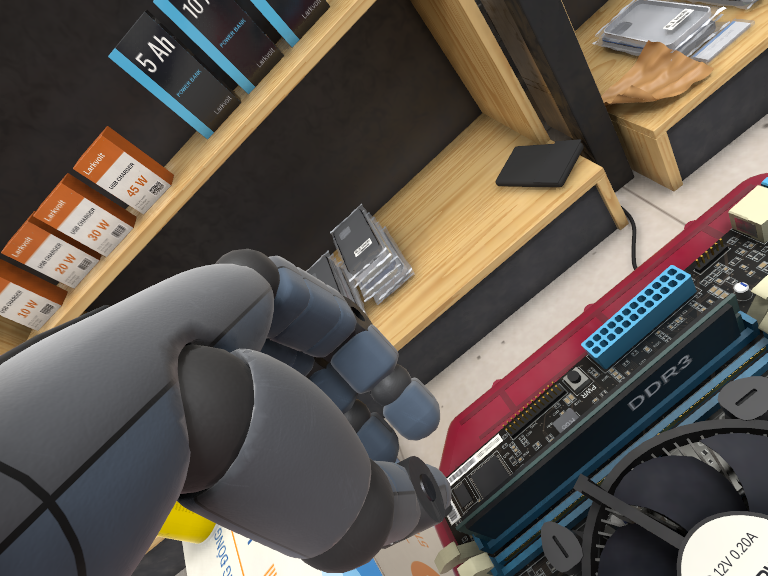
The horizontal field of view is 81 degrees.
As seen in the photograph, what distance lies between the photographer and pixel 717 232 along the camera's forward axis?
208mm

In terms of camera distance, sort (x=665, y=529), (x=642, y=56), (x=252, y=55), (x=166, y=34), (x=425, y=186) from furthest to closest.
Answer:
(x=425, y=186) → (x=642, y=56) → (x=252, y=55) → (x=166, y=34) → (x=665, y=529)

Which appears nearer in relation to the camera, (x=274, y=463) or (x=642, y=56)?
(x=274, y=463)

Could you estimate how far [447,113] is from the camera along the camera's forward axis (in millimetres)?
932

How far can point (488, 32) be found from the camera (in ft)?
2.118

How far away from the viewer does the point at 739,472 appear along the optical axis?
0.121 meters

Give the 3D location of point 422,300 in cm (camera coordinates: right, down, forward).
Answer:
(6.6, 2.1, 77.1)

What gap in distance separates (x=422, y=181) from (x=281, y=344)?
34.29 inches

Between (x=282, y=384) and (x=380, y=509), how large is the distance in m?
0.034

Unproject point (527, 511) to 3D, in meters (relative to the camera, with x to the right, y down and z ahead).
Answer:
(0.059, 0.092, 0.186)

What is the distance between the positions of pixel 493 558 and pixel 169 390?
17.3cm

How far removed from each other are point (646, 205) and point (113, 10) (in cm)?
90.1

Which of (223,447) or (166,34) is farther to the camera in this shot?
(166,34)

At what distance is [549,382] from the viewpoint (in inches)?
8.69

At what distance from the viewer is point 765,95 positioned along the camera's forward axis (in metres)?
0.687

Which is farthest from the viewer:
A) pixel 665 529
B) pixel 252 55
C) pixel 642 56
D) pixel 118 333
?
pixel 642 56

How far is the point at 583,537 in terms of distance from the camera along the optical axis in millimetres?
147

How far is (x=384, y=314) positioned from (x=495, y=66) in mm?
439

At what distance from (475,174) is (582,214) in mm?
220

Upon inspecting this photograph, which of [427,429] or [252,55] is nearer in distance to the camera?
[427,429]

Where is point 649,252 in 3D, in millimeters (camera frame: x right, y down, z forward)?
(421, -56, 714)

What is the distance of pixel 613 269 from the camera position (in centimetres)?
73.7

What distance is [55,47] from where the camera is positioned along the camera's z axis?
0.685 meters
